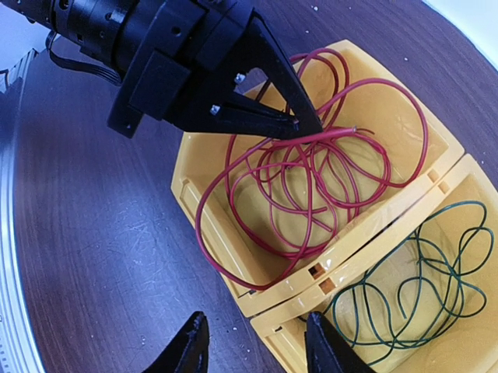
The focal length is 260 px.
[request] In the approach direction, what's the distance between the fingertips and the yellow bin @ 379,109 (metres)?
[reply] 0.129
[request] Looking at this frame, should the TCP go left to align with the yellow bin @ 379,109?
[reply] no
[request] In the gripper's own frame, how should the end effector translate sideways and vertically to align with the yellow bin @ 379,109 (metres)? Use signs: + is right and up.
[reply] 0.096, 0.067
